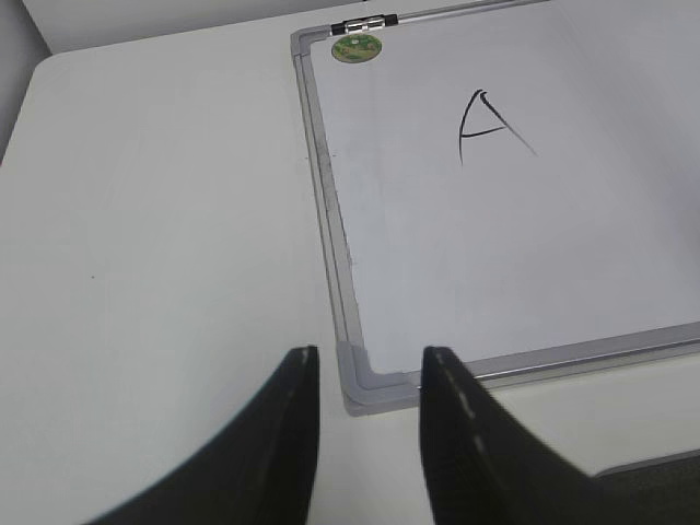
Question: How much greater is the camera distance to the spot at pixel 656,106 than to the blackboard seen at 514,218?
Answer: 6.5 centimeters

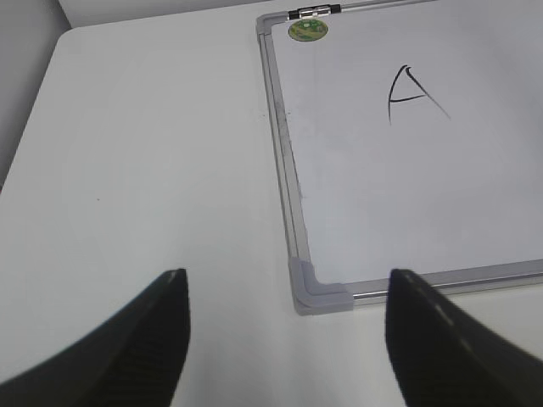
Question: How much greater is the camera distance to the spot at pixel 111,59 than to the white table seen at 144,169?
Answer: 13.9 centimeters

